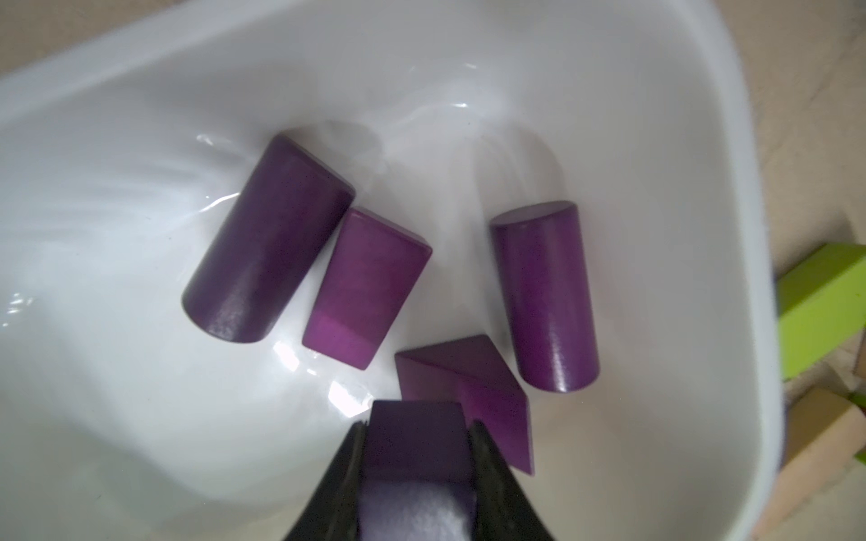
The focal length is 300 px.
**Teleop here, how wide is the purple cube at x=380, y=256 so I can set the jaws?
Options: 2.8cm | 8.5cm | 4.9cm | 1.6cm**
2.8cm

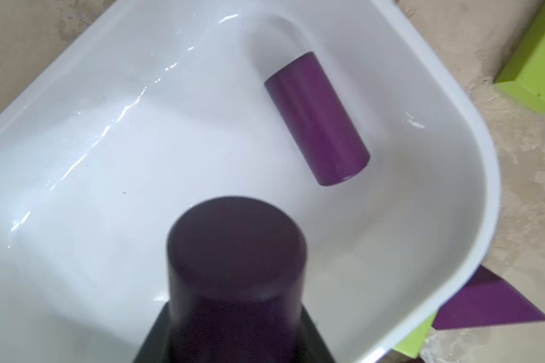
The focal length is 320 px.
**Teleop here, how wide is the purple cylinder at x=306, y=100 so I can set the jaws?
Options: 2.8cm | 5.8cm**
2.8cm

